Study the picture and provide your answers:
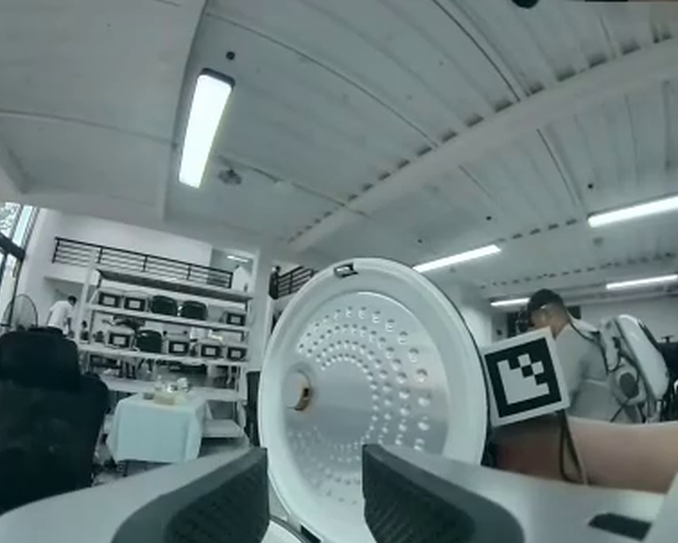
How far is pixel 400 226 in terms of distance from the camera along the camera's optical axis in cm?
349.3

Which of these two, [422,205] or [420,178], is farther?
[422,205]

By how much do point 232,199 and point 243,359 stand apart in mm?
1898

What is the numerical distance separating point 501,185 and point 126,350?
13.591 feet

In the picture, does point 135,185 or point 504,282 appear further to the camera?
point 504,282

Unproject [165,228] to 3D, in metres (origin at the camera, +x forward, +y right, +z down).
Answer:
(3.137, -2.205, -0.627)

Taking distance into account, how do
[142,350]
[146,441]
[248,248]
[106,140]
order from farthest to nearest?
[248,248] → [142,350] → [106,140] → [146,441]

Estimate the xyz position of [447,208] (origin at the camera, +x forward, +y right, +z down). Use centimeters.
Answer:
(301.0, 121.9, -72.9)

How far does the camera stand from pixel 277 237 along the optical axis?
13.164 ft

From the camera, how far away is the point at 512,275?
4623 millimetres

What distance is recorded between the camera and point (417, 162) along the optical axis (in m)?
2.34

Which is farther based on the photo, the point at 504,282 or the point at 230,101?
the point at 504,282

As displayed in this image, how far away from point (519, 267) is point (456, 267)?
3.629ft

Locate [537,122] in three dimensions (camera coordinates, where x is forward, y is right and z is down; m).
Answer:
(1.615, 1.370, -1.082)

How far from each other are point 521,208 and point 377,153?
5.827ft

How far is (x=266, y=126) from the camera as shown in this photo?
6.692 feet

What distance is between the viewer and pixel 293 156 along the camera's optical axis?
2.40 meters

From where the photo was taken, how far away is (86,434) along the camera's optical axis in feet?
1.90

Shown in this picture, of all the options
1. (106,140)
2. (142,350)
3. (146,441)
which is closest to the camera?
(146,441)

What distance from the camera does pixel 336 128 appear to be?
6.806 feet

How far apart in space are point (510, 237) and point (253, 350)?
374.1 cm

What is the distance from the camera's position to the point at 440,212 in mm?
3105

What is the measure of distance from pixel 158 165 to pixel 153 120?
1.890ft
